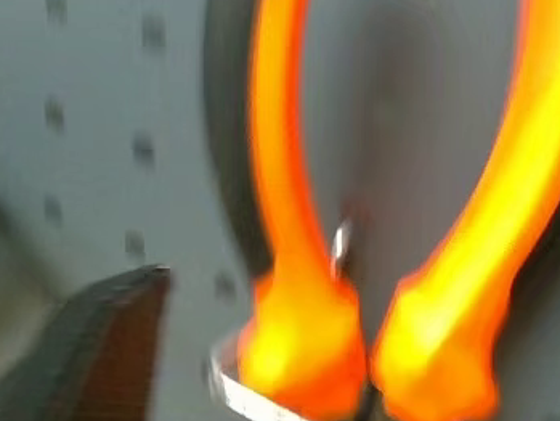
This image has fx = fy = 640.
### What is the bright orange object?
It looks like the handles of a hand tool, probably pliers.

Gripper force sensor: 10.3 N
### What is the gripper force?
10.3 N

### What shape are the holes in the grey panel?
Square

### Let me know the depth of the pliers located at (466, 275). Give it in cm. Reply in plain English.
It's about 9 centimetres away.

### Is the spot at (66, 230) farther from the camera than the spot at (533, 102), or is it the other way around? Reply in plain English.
That's the spot at (66, 230).

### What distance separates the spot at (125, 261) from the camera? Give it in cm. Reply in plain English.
Somewhere near 15 centimetres.

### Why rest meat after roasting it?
Resting helps the meat keep its juices when it is sliced.

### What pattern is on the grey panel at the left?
It has rows of small, evenly spaced dark holes.

